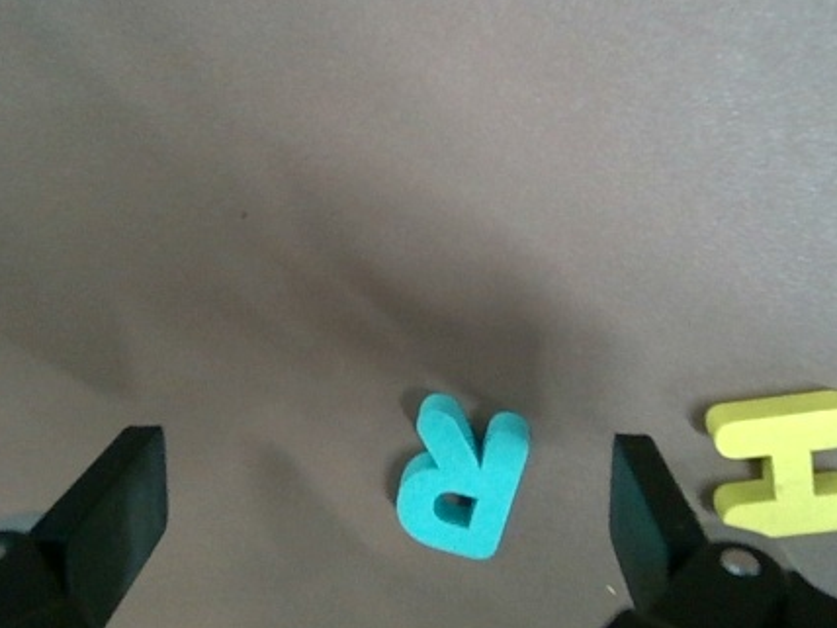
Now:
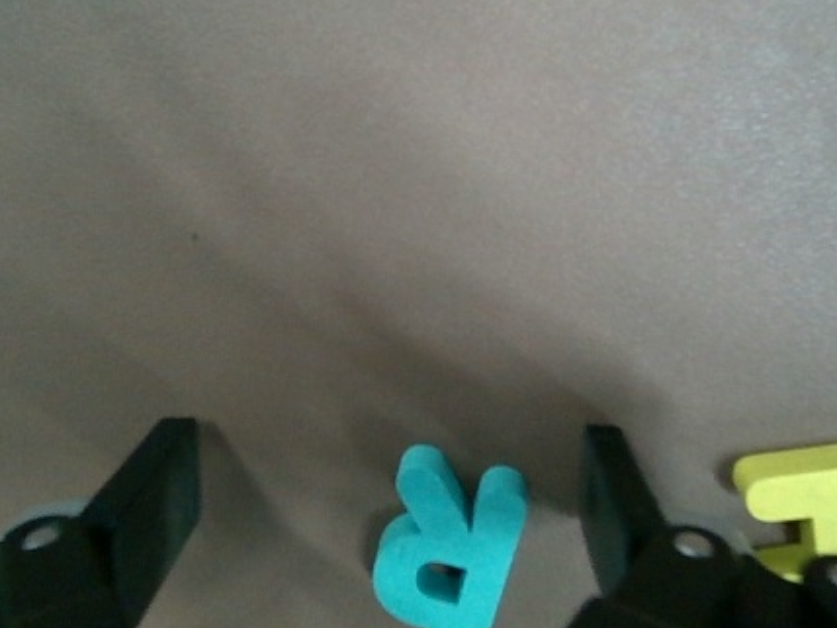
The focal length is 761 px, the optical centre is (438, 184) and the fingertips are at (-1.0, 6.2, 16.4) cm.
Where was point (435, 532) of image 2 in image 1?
[450, 468]
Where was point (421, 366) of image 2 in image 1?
[435, 325]
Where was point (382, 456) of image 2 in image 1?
[403, 401]
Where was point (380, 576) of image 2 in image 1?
[402, 503]
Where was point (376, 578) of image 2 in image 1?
[399, 505]
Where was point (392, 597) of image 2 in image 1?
[412, 521]
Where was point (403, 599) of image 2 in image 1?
[423, 523]
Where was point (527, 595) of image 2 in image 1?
[527, 522]
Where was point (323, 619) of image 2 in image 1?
[349, 539]
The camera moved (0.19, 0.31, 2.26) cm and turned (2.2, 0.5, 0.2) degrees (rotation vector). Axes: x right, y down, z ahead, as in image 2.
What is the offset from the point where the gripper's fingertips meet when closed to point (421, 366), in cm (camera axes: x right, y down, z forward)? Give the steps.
In image 1: (435, 325)
Lens distortion: small
With the camera's turn undone = (435, 325) rotated by (-2.2, -0.5, -0.2) degrees = (429, 355)
Parallax in y = 355 - 366 = -11 px
Pixels from centre = 355 - 184 = 171 px
Depth = (focal length * move down - pixels from centre * move ahead) / parallax = (761 * 0.31 - 171 * 2.26) / (-11) = (235.91 - 386.46) / (-11) = -150.55 / (-11) = 13.7 cm
Right of the camera = (x - centre x) * depth / focal length = (421 - 438) * 13.7 / 761 = -0.3 cm
Down from the camera = (y - centre y) * depth / focal length = (366 - 184) * 13.7 / 761 = 3.3 cm
Offset = (right, down, depth) - fingertips = (-0.3, 3.3, 13.7) - (-1.0, 6.2, 16.4) = (0.7, -2.9, -2.7) cm
Would the fingertips close on that exact spot? no
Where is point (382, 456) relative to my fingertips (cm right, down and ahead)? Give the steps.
In image 1: (403, 401)
Lens distortion: small
With the camera's turn undone = (403, 401) rotated by (-2.2, -0.5, -0.2) degrees = (397, 433)
Parallax in y = 433 - 456 = -23 px
Pixels from centre = 433 - 184 = 249 px
Depth = (focal length * move down - pixels from centre * move ahead) / parallax = (761 * 0.31 - 249 * 2.26) / (-23) = (235.91 - 562.74) / (-23) = -326.83 / (-23) = 14.2 cm
Right of the camera = (x - centre x) * depth / focal length = (382 - 438) * 14.2 / 761 = -1.0 cm
Down from the camera = (y - centre y) * depth / focal length = (456 - 184) * 14.2 / 761 = 5.1 cm
Offset = (right, down, depth) - fingertips = (-1.0, 5.1, 14.2) - (-1.0, 6.2, 16.4) = (0.0, -1.1, -2.2) cm
Would the fingertips close on that exact spot? maybe
